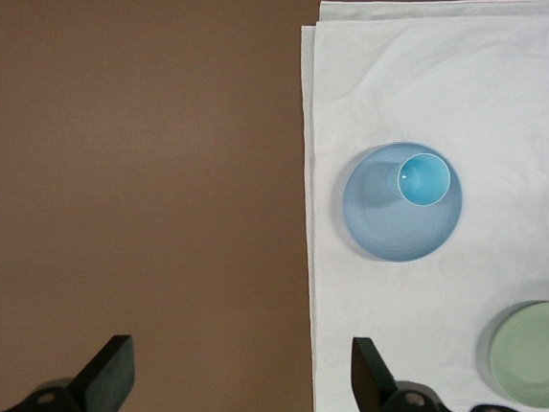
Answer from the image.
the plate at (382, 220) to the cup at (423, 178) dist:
9.4cm
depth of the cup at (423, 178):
60.3cm
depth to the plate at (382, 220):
63.2cm
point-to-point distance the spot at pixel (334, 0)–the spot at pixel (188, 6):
23.6cm
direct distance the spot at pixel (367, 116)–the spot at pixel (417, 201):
16.1cm
